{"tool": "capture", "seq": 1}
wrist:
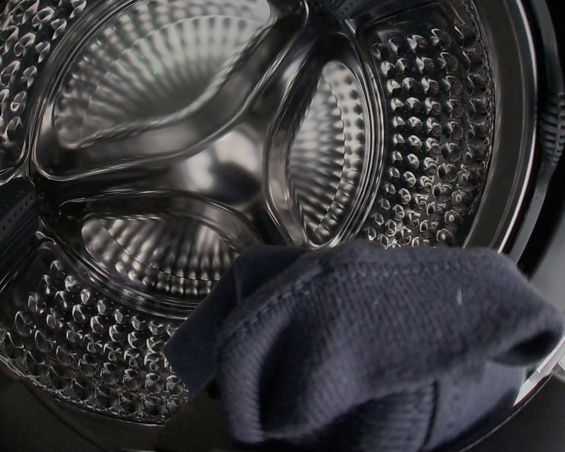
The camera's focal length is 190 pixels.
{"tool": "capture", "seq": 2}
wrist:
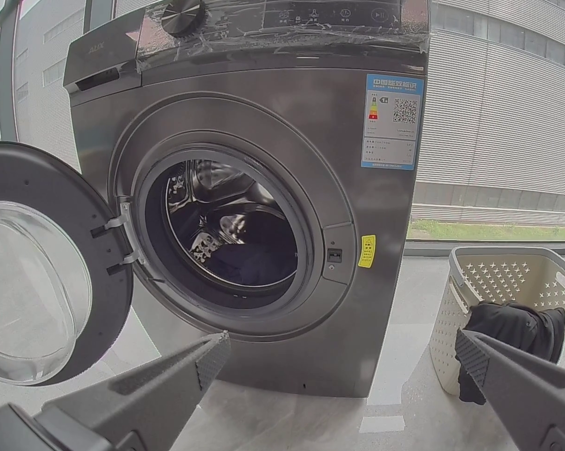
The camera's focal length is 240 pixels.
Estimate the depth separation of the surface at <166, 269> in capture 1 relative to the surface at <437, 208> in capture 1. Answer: 0.041 meters
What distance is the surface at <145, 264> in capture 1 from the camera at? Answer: 0.239 meters
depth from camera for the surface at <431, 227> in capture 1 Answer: 0.216 meters
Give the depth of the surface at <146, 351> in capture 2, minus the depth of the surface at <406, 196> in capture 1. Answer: 0.485 meters
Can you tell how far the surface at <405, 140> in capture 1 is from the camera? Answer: 0.224 meters
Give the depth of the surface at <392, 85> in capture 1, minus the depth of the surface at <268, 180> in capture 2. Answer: -0.127 meters
